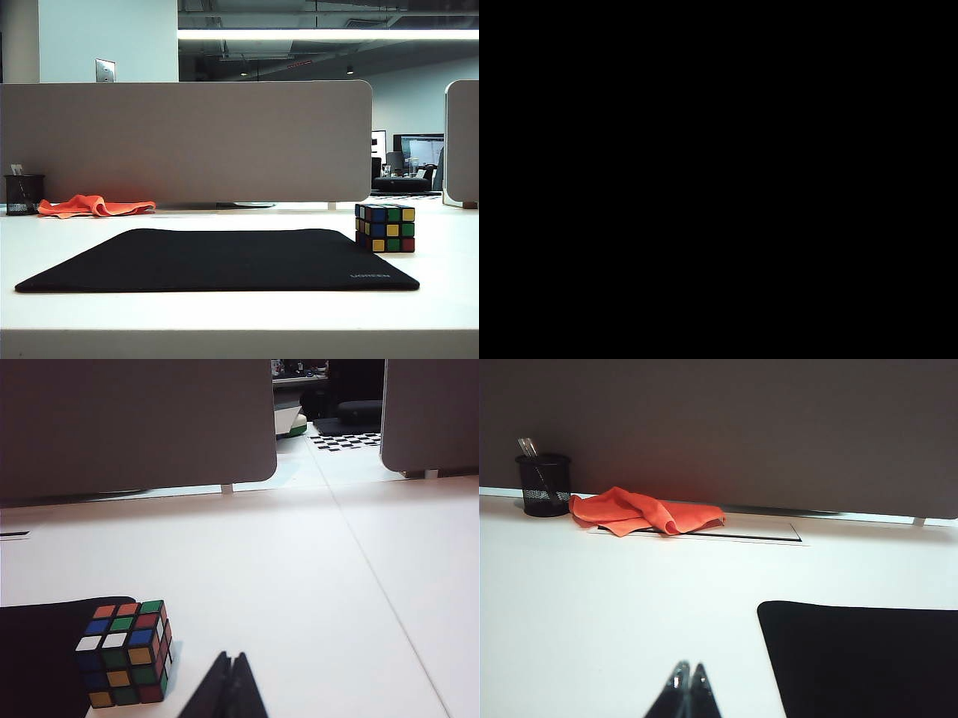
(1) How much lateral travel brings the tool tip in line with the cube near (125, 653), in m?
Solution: Left by 0.099 m.
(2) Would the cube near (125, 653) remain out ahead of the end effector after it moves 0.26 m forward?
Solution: No.
